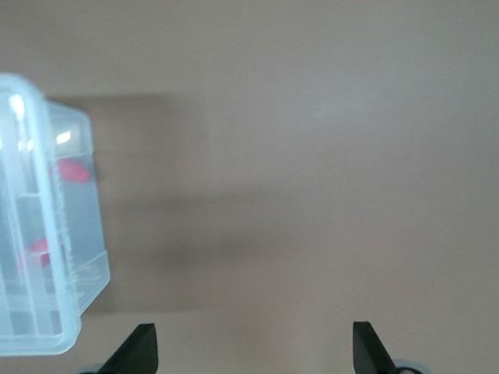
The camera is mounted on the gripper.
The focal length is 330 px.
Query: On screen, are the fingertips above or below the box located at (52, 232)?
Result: Below
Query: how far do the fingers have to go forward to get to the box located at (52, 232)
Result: 28.6cm
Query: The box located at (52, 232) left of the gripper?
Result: Yes
